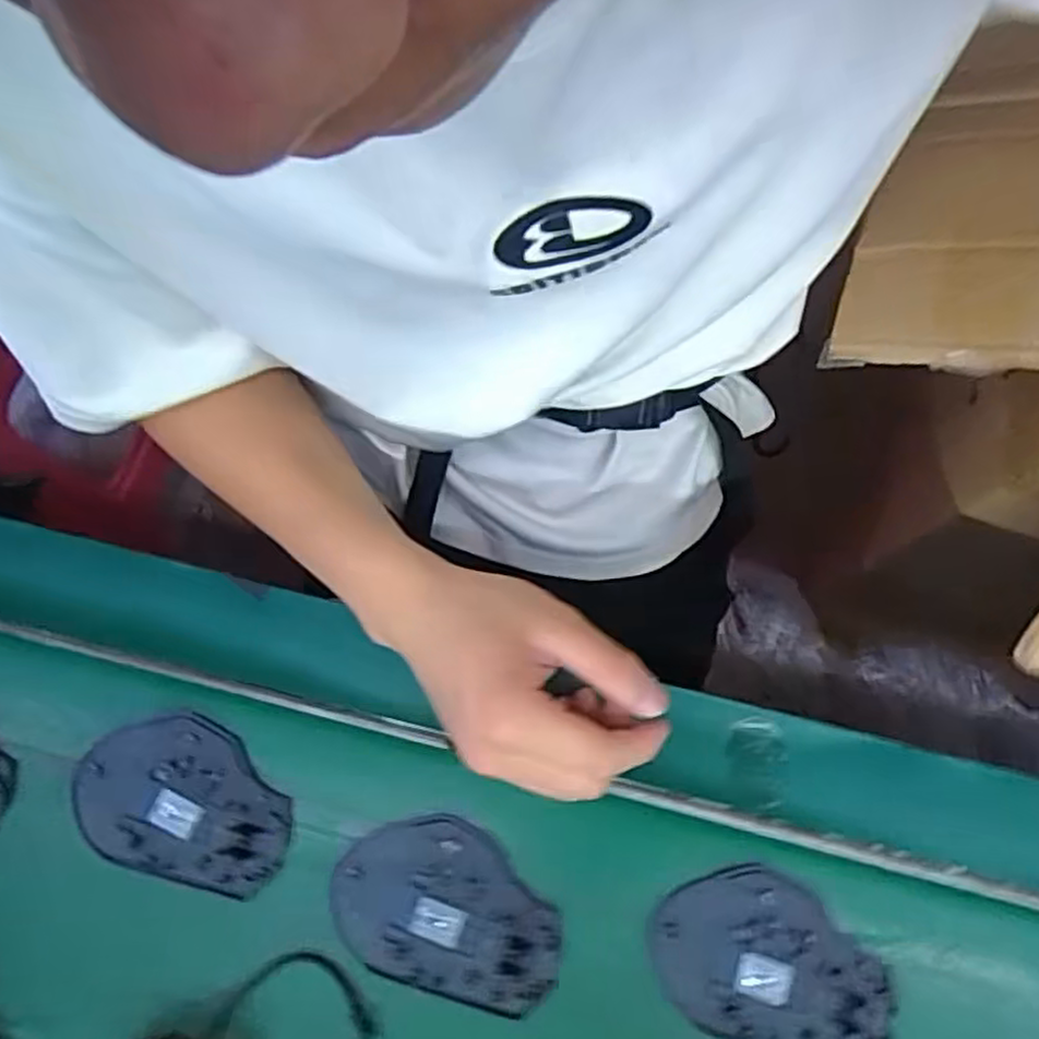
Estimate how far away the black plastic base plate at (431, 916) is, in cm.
37.3
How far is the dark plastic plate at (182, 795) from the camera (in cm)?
38.8
